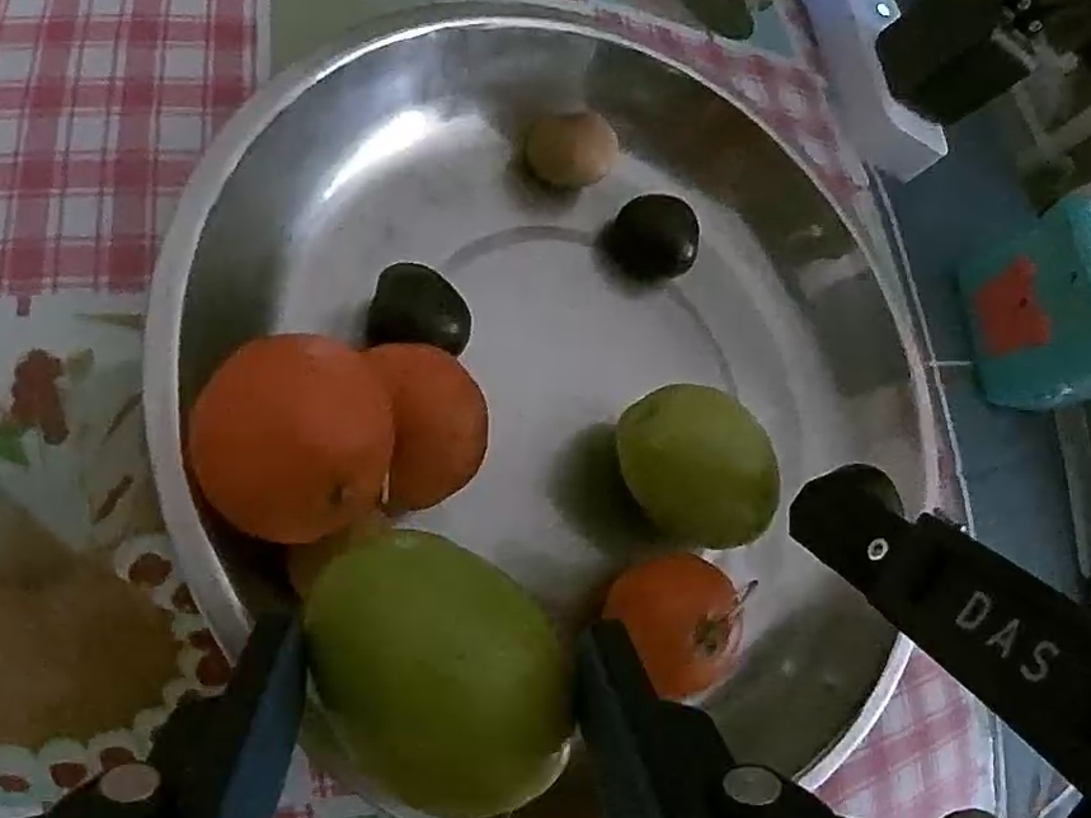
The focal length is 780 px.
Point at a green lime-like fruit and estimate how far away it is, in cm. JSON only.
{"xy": [442, 678], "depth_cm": 10.6}
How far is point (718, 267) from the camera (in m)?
0.240
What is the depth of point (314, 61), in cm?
17.5
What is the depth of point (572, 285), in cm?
22.1
